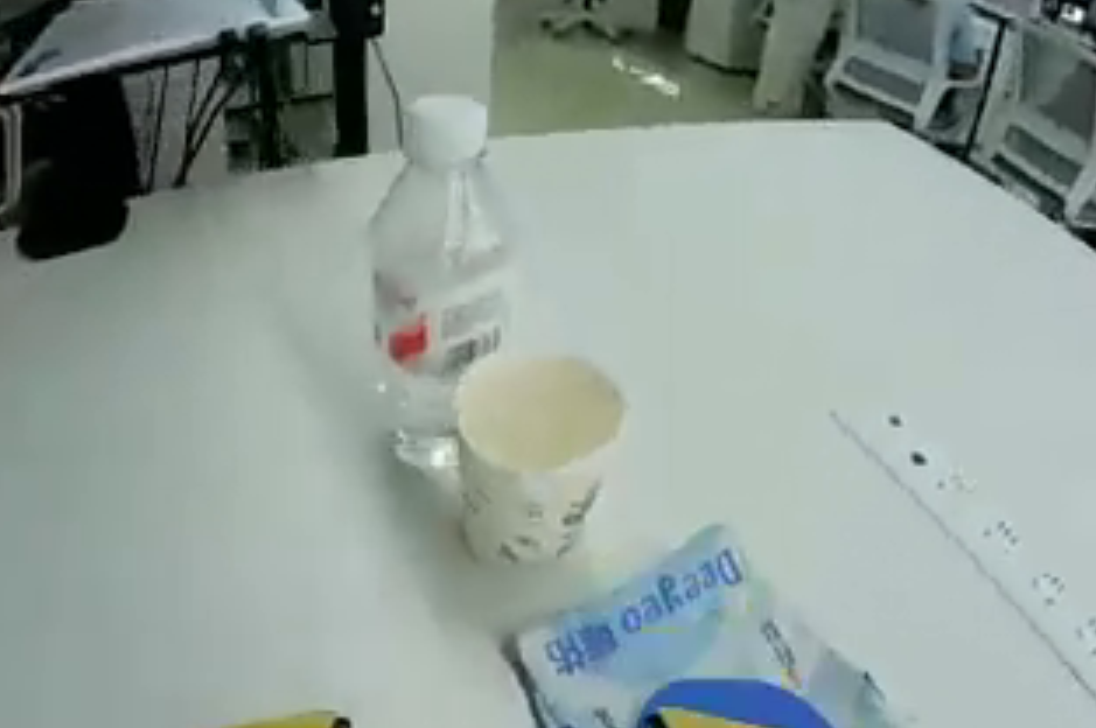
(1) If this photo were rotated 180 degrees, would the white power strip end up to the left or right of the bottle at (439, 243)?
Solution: left
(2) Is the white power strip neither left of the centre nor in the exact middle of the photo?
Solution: yes
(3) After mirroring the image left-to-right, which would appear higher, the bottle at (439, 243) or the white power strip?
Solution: the bottle
